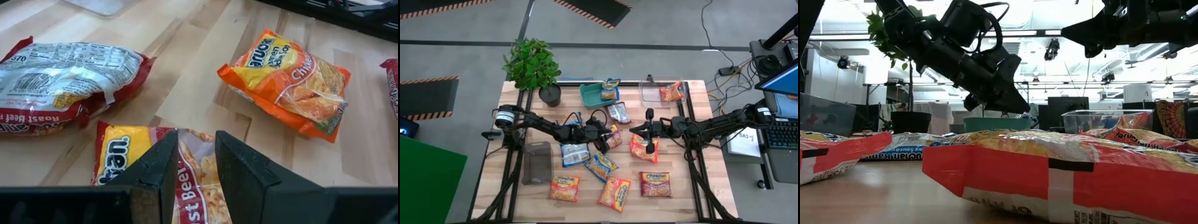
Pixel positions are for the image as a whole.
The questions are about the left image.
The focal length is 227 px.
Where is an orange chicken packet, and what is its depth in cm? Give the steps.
Position in the image: (286, 77)
Endpoints: (239, 58), (342, 111)
Size in pixels = √((342 − 239)² + (111 − 58)²) = 116 px
Actual size ≈ 10.8 cm
Distance = focal length × actual size ÷ size in pixels = 227 × 10.8 ÷ 116 = 21.1 cm
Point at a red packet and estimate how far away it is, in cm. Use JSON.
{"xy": [49, 84], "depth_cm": 17.0}
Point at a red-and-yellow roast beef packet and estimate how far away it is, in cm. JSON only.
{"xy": [119, 158], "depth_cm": 15.0}
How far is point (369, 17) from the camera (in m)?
0.371
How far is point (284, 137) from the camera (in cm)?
21.7
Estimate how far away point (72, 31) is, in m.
0.287
